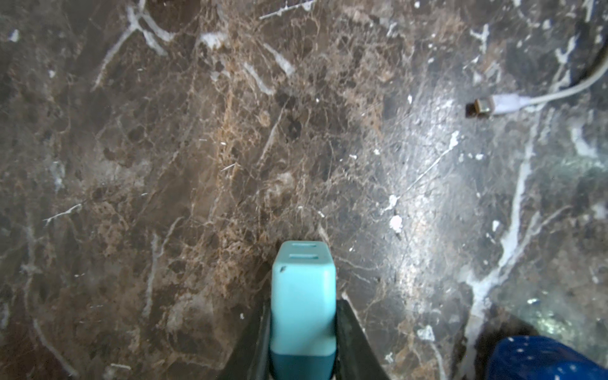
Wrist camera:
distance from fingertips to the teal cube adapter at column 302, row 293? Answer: 22 mm
